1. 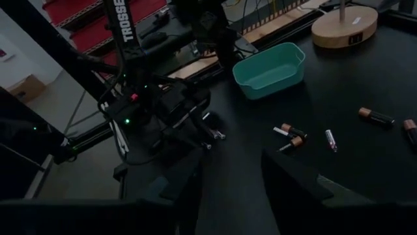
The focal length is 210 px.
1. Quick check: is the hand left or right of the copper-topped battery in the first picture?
Left.
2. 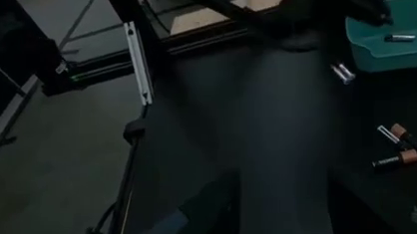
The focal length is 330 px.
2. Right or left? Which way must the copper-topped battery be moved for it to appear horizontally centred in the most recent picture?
Left.
